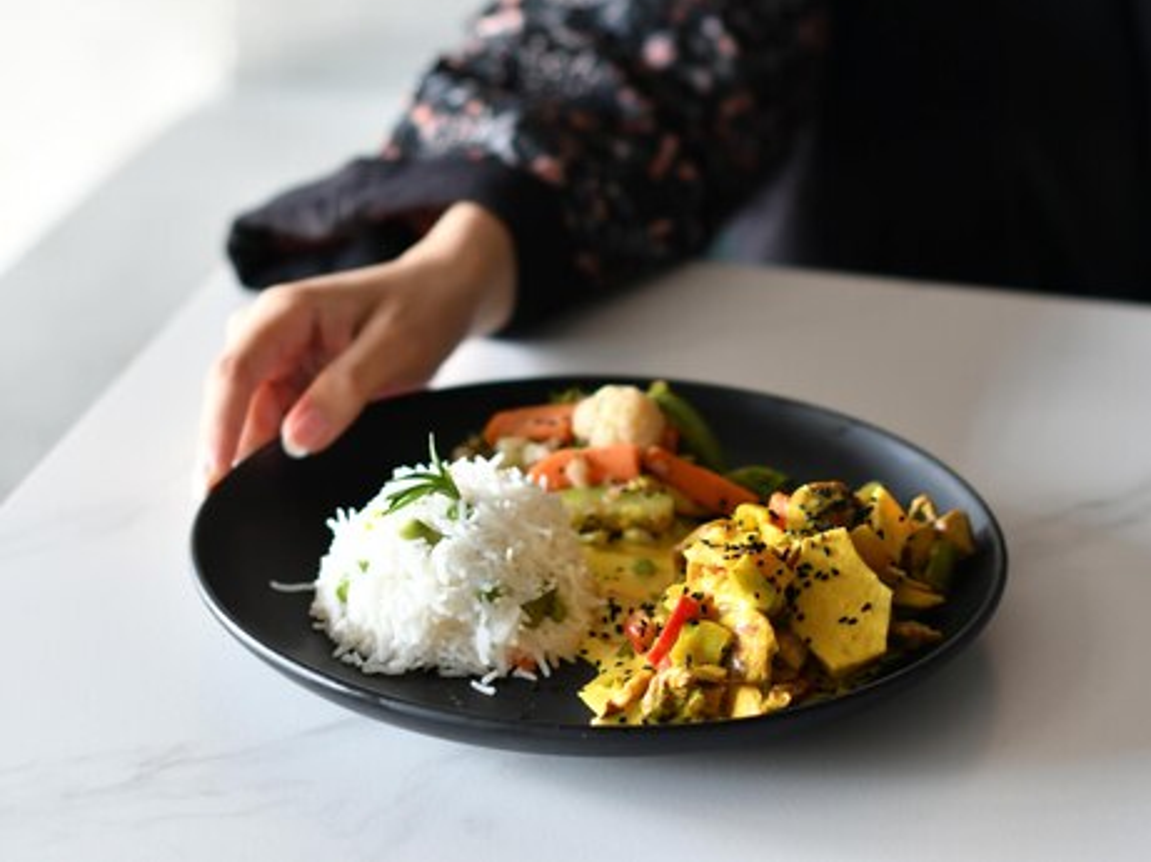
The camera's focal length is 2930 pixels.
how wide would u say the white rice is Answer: ~3.3 inches
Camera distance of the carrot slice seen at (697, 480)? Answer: ~38.5 inches
